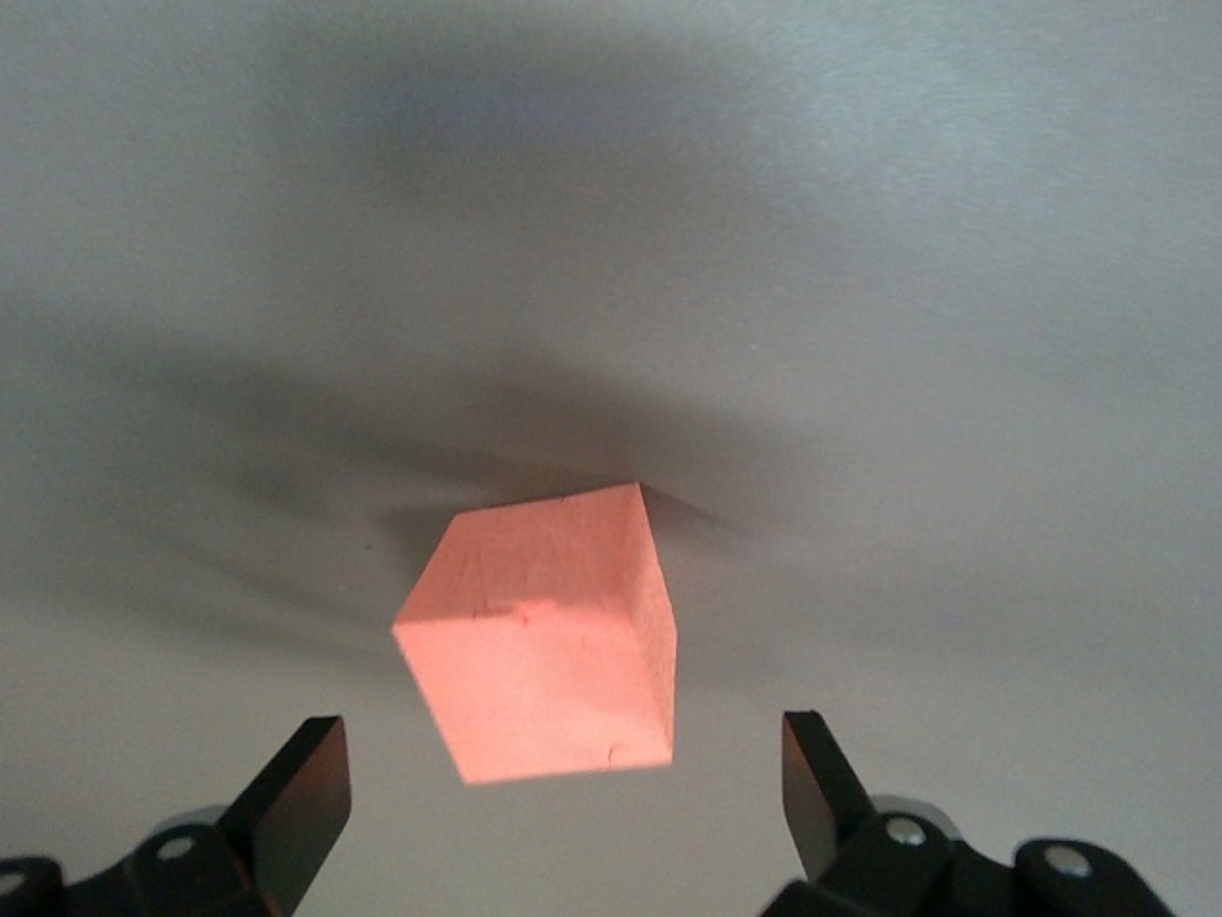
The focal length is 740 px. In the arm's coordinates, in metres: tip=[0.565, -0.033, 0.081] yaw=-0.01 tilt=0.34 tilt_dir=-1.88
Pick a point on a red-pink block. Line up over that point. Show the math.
Red-pink block: at (537, 619)
Spot straight below the gripper: (583, 648)
Gap right in the image: about -0.012 m
Gap up in the image: about 0.008 m
Image right, in the arm's axes = (cos(yaw), sin(yaw)) = (cos(-0.01), sin(-0.01)) = (1.000, -0.010)
Image up, in the arm's axes = (-sin(yaw), cos(yaw)) = (0.010, 1.000)
Move = gap right * image right + gap up * image up = -0.012 * (1.000, -0.010) + 0.008 * (0.010, 1.000) = (-0.012, 0.008) m
Target = tip + move = (0.565, -0.033) + (-0.012, 0.008) = (0.553, -0.025) m
Length of the move = sqrt((-0.012)^2 + 0.008^2) = 0.014 m
Lined up to begin with (within 0.02 m)? 0.014 < 0.02, so yes
